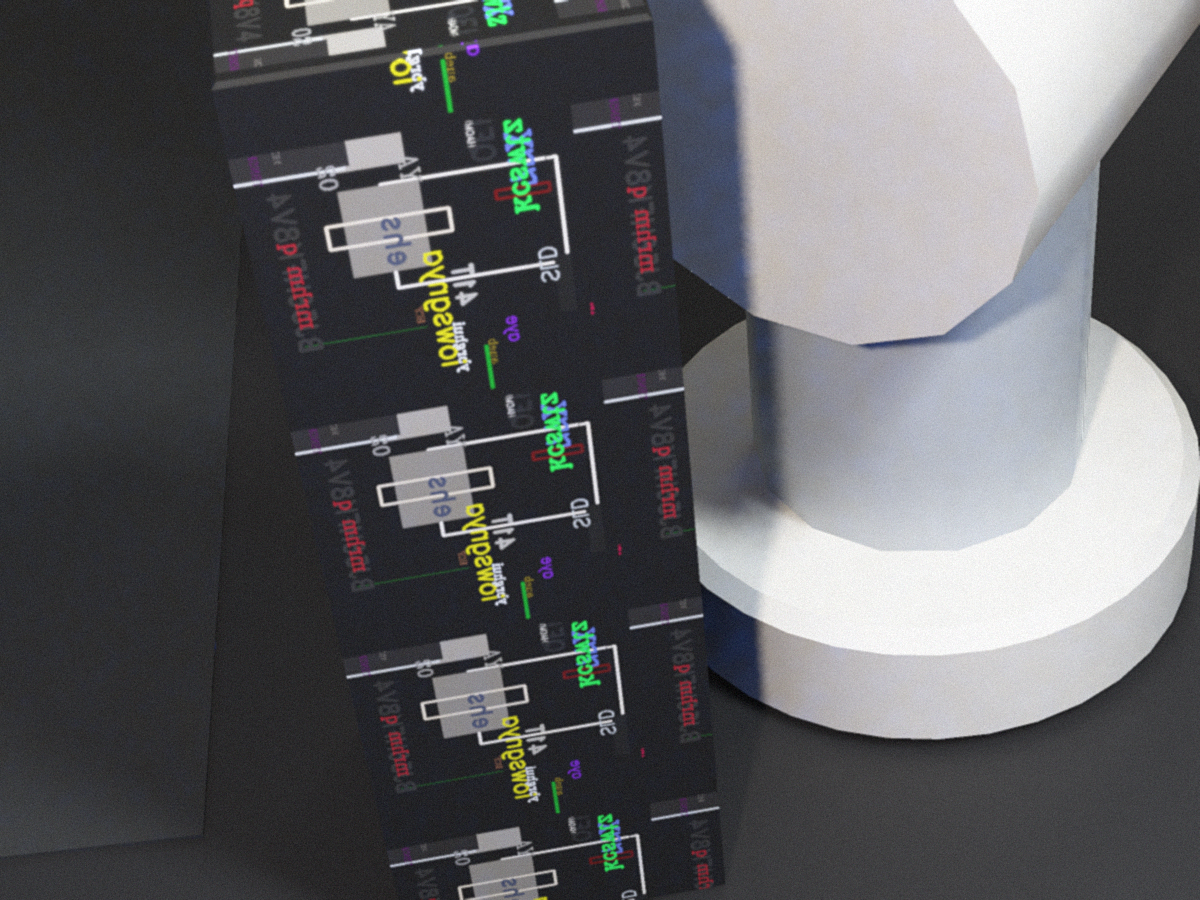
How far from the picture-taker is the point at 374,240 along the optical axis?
1.296 feet

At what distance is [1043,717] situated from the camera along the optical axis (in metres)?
0.541

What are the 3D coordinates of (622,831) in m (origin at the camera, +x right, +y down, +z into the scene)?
(0.005, 0.078, 0.503)

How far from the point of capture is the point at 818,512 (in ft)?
1.781

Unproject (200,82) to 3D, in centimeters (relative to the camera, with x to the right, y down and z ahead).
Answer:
(-12.4, -11.4, 76.3)

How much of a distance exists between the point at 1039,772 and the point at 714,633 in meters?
0.077

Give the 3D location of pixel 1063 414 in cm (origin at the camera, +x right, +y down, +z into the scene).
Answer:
(10.0, -0.8, 53.1)

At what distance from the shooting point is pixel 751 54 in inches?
17.61

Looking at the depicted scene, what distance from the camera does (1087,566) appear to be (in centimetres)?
53.1

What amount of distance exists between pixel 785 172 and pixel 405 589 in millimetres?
105

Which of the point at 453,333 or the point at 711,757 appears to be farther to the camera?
the point at 711,757

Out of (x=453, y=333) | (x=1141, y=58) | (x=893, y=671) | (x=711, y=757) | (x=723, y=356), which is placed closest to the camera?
(x=453, y=333)

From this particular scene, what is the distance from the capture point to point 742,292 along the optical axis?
1.600 ft

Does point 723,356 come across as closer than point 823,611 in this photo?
No

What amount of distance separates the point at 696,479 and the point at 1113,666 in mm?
102

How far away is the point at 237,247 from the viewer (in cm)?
69.8

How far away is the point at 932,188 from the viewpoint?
0.444 metres

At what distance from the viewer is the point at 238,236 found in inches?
27.64

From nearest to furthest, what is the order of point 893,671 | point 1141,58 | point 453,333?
point 453,333 < point 1141,58 < point 893,671

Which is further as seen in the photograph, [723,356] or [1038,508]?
[723,356]

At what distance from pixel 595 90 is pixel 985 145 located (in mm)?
84

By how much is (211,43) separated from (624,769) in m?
0.179
